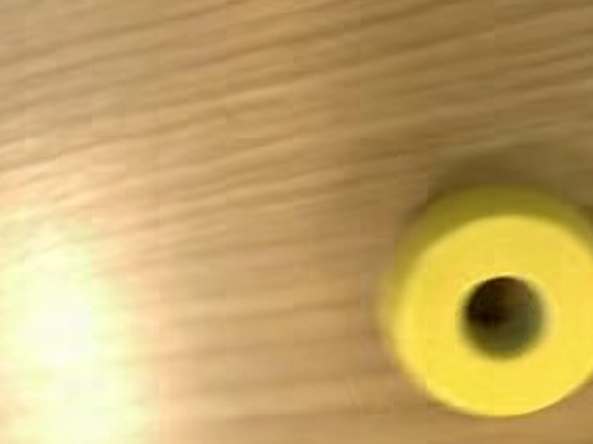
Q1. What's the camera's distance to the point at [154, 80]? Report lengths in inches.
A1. ~6.9in

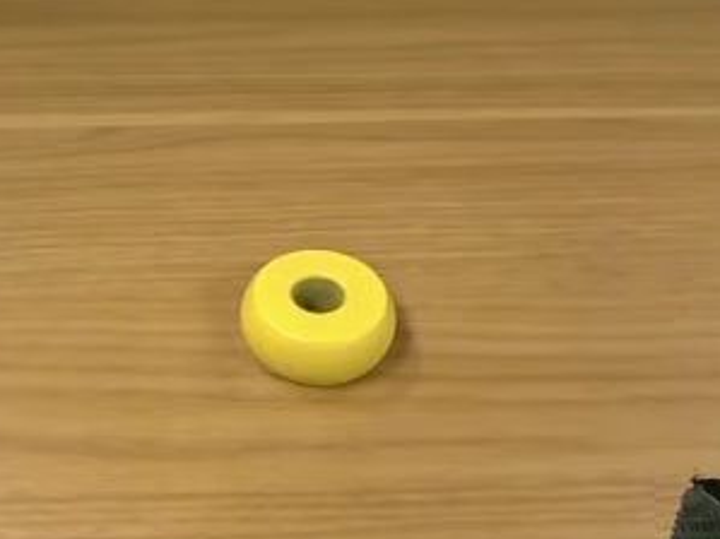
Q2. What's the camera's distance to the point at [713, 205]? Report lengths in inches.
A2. ~15.5in

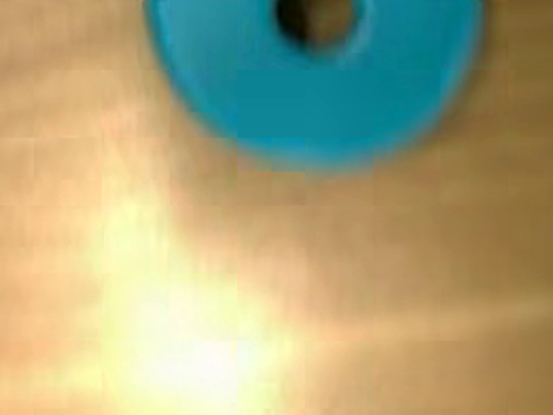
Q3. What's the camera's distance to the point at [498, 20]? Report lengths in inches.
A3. ~6.4in

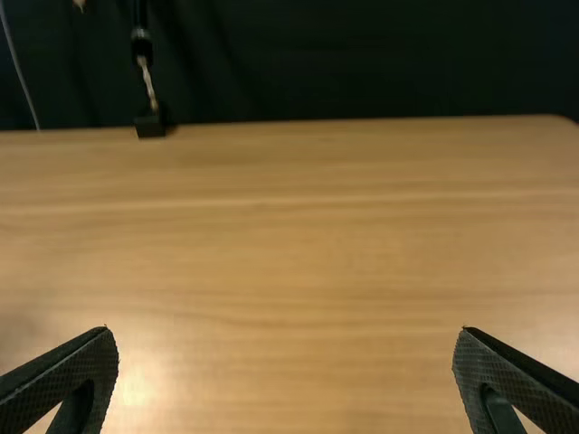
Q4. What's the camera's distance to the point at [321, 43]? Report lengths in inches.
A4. ~25.1in

